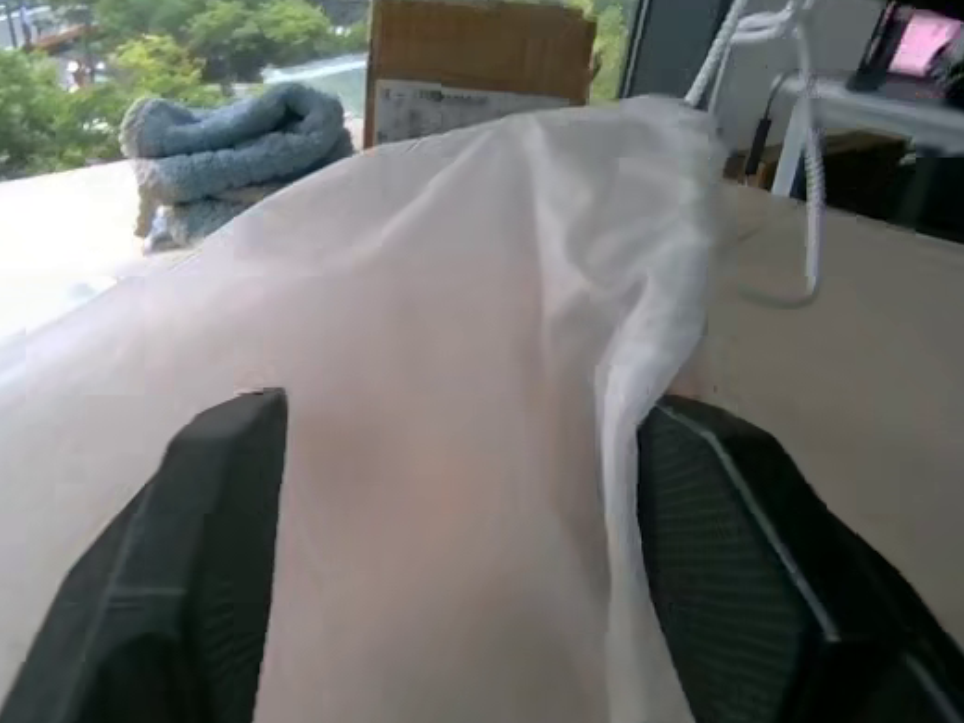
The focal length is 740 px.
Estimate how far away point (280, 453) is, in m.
0.096
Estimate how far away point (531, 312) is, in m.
0.130
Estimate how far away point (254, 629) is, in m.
0.078
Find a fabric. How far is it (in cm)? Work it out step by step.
Position in the image: (199, 156)
Edge pixels: (138, 176), (349, 136)
Span in pixels = √((349 − 138)² + (176 − 136)²) = 215 px
True span ≈ 11.3 cm
Depth = focal length × true span ÷ span in pixels = 740 × 11.3 ÷ 215 = 38.9 cm
